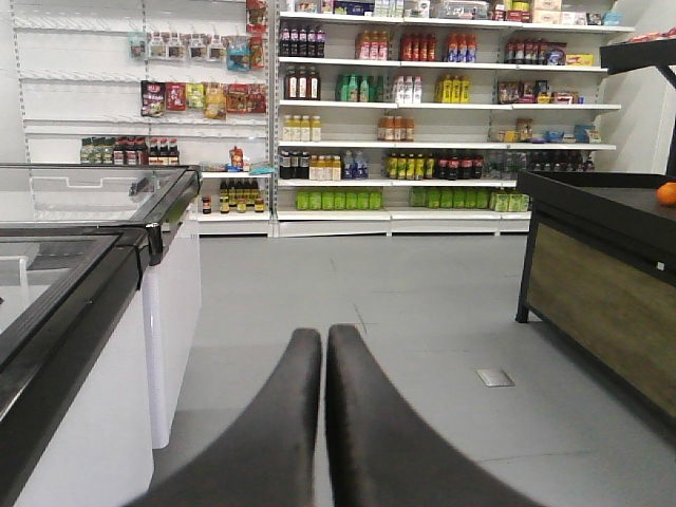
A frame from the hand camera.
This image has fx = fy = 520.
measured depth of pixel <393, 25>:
3.922 m.
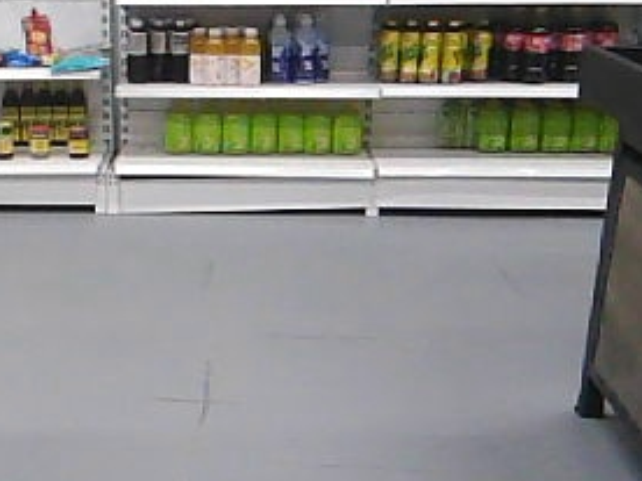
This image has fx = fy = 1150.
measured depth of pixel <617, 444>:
2.344 m.
